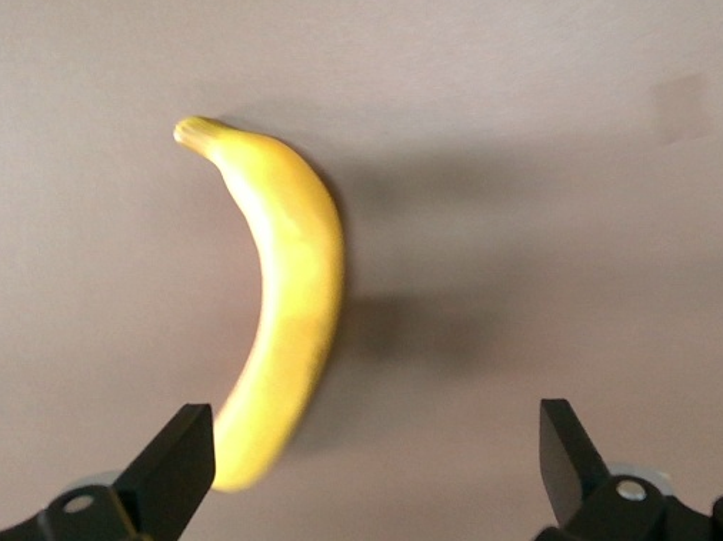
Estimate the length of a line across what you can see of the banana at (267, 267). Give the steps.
Real size ≈ 15.9 cm
Edges: (253, 133), (287, 443)
Apparent size = sqrt((287 - 253)^2 + (443 - 133)^2) = 312 px
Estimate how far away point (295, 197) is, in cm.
25.9
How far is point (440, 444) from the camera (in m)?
0.301
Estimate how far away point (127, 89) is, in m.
0.274
